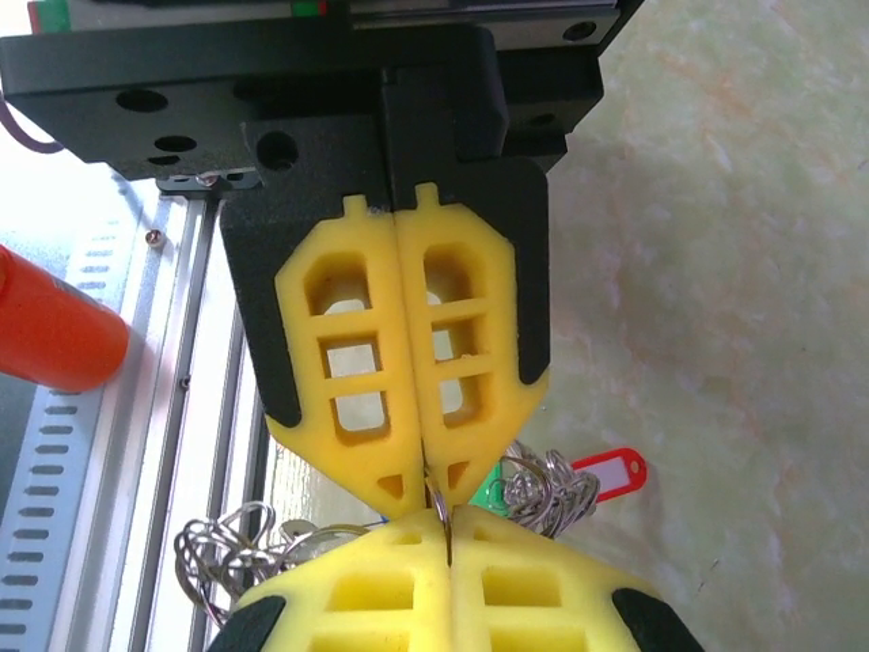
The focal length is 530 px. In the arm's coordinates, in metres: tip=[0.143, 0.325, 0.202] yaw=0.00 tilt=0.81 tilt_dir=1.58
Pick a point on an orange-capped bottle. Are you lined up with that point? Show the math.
Orange-capped bottle: at (64, 342)
Going straight down, the gripper lands at: (453, 534)
Offset right in the image: about -0.189 m
Offset up in the image: about 0.090 m
Image right, in the arm's axes = (cos(yaw), sin(yaw)) = (cos(0.00), sin(0.00)) = (1.000, 0.000)
Image up, in the arm's axes = (-sin(yaw), cos(yaw)) = (0.000, 1.000)
Move = offset right * image right + offset up * image up = -0.189 * (1.000, 0.000) + 0.090 * (0.000, 1.000) = (-0.189, 0.090) m
New position = tip + move = (0.143, 0.325) + (-0.189, 0.090) = (-0.046, 0.415) m
Distance to move = sqrt((-0.189)^2 + 0.090^2) = 0.209 m
Lined up (within 0.02 m)? 0.209 >= 0.02, so no
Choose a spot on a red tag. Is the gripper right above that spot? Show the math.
Red tag: at (622, 472)
Going straight down, the gripper lands at: (453, 534)
Offset right in the image: about 0.089 m
Offset up in the image: about 0.028 m
Image right, in the arm's axes = (cos(yaw), sin(yaw)) = (cos(0.00), sin(0.00)) = (1.000, 0.000)
Image up, in the arm's axes = (-sin(yaw), cos(yaw)) = (0.000, 1.000)
Move = offset right * image right + offset up * image up = 0.089 * (1.000, 0.000) + 0.028 * (0.000, 1.000) = (0.089, 0.028) m
New position = tip + move = (0.143, 0.325) + (0.089, 0.028) = (0.232, 0.353) m
Distance to move = sqrt(0.089^2 + 0.028^2) = 0.093 m
Lined up (within 0.02 m)? 0.093 >= 0.02, so no
